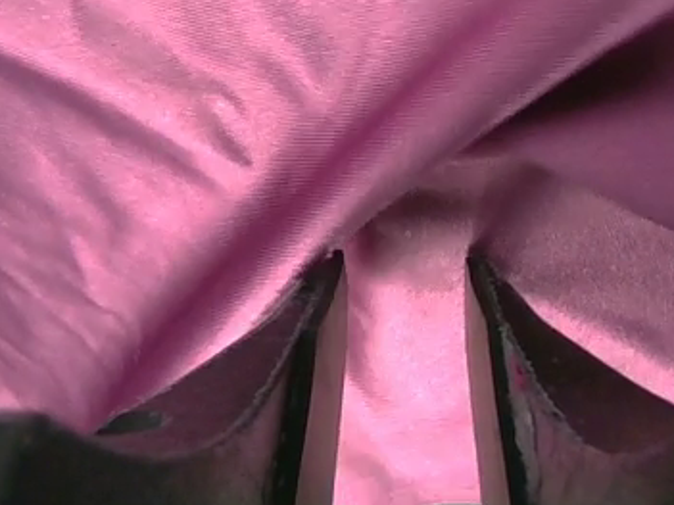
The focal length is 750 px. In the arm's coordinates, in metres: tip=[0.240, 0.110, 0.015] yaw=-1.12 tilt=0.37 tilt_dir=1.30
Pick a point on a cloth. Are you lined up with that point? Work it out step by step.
Cloth: at (634, 4)
Going straight down, the gripper lands at: (410, 263)
Offset right in the picture ≈ 0.035 m
Offset up in the picture ≈ 0.060 m
Picture right, in the arm's axes = (cos(yaw), sin(yaw)) = (cos(-1.12), sin(-1.12)) = (0.436, -0.900)
Picture up, in the arm's axes = (-sin(yaw), cos(yaw)) = (0.900, 0.436)
Move = offset right × picture right + offset up × picture up = 0.035 × (0.436, -0.900) + 0.060 × (0.900, 0.436) = (0.069, -0.005) m
Target = tip + move = (0.240, 0.110) + (0.069, -0.005) = (0.309, 0.105) m
Distance to move = √(0.069² + (-0.005)²) = 0.069 m
Lined up (within 0.02 m)? 0.069 ≥ 0.02, so no
